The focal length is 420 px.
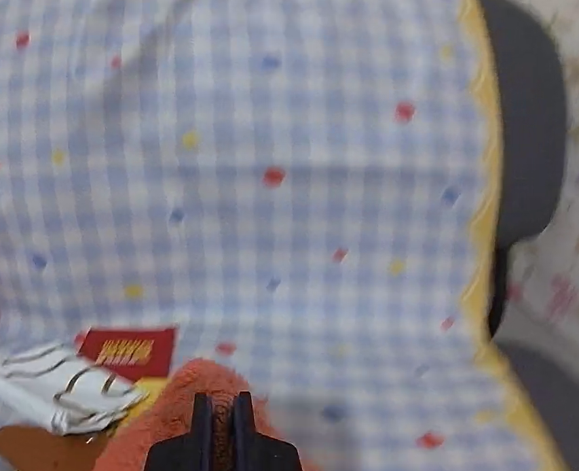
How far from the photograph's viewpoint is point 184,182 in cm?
33.8

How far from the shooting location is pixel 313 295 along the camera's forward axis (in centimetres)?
37.9

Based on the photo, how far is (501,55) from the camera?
1.122 ft

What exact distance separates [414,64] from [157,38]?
21.7 centimetres

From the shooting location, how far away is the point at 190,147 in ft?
1.081

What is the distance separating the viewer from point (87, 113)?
0.297 meters

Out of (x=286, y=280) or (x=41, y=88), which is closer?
(x=41, y=88)

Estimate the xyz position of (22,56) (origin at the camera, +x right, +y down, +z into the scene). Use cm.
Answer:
(-21.7, -16.6, 28.4)

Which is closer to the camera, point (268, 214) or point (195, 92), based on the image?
point (195, 92)

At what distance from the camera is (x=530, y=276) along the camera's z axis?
0.513 metres

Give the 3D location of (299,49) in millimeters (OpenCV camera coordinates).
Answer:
(13, -157, 330)

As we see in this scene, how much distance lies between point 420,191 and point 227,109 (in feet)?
0.581

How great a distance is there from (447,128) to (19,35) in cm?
38.2

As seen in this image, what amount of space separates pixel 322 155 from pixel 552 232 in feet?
1.147

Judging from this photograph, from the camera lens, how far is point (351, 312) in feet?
1.245

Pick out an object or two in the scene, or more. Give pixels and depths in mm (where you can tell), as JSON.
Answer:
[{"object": "checked cloth", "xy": [216, 180], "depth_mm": 340}, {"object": "orange glove", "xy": [209, 384]}]

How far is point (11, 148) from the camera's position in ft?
0.961

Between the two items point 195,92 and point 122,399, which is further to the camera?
point 195,92
